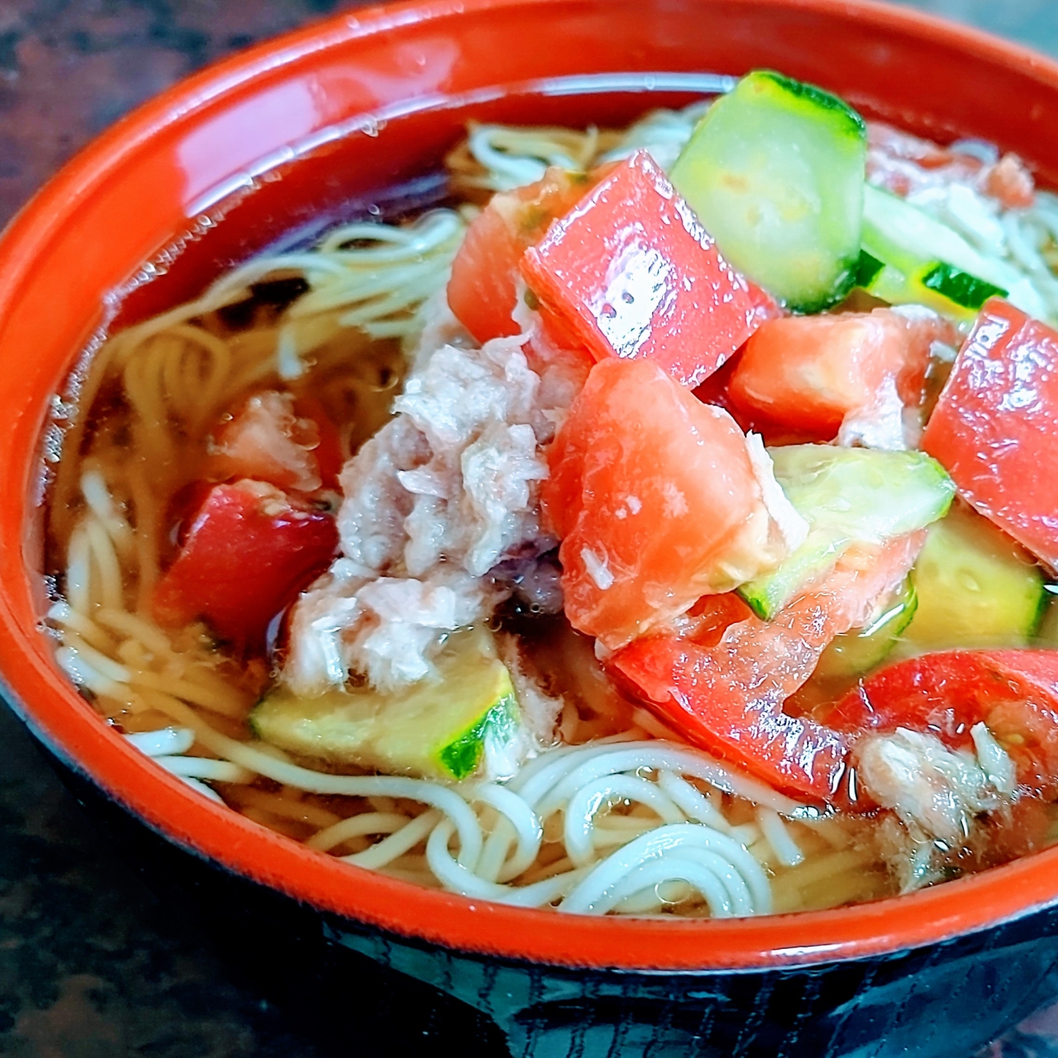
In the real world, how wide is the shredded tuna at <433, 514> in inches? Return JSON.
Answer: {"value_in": 1.3}
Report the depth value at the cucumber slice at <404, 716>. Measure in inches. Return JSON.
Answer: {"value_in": 8.9}
